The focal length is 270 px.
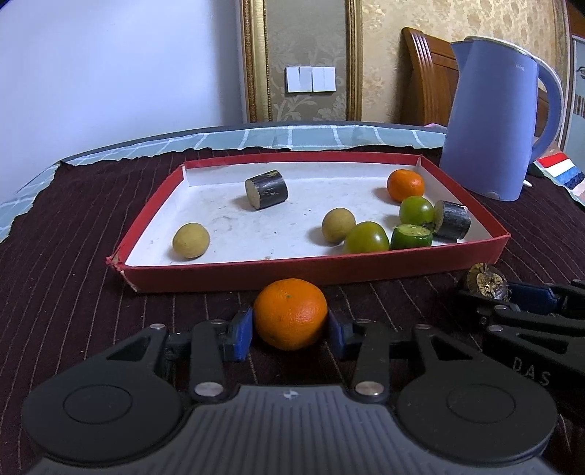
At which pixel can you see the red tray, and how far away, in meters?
(311, 269), 0.174 meters

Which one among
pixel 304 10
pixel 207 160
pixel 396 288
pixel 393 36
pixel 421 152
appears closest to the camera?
pixel 396 288

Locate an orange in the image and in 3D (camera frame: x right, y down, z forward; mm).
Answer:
(291, 311), at (0, 33, 133)

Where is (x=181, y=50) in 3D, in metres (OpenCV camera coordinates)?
(-0.352, -0.627, 0.676)

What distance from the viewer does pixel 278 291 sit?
0.467ft

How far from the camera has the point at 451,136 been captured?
0.335m

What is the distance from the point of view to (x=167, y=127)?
815 mm

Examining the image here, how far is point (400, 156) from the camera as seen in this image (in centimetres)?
32.7

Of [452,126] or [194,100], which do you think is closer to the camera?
[452,126]

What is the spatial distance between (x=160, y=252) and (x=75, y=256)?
0.382 feet

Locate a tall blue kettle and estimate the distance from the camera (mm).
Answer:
[494, 121], 261 mm

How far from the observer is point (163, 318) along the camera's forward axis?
0.572 ft

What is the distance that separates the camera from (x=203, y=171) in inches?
12.53

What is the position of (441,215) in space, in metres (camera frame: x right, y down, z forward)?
(0.134, -0.025, 0.216)

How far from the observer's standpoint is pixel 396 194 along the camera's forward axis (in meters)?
0.276

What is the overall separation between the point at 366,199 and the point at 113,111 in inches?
35.46

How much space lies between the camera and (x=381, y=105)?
952 mm

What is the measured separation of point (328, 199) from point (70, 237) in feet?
1.038

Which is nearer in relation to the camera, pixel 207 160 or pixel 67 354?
pixel 67 354

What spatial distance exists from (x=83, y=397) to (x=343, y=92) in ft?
3.276
